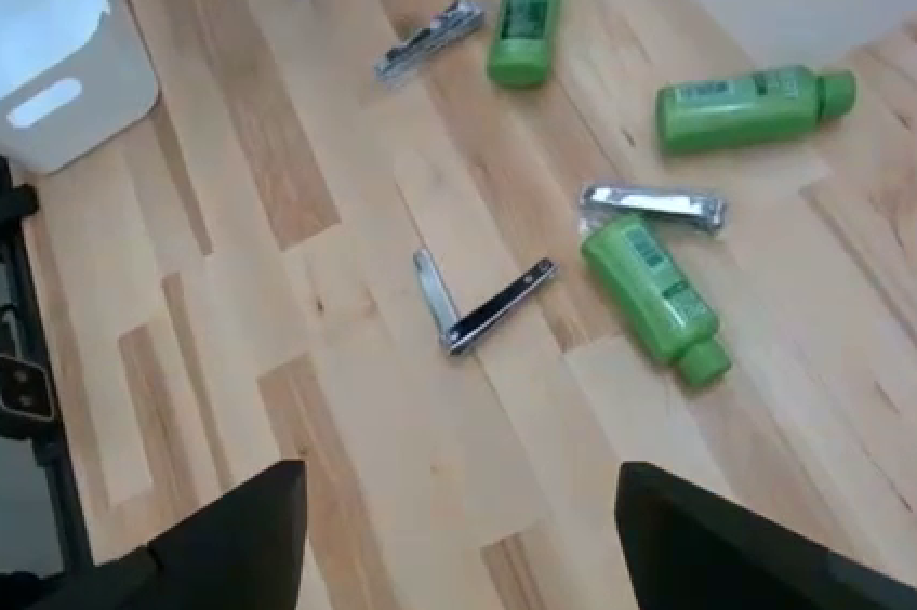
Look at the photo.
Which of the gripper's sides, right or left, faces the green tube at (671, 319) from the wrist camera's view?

right

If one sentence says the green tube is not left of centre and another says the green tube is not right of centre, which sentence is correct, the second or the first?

the first

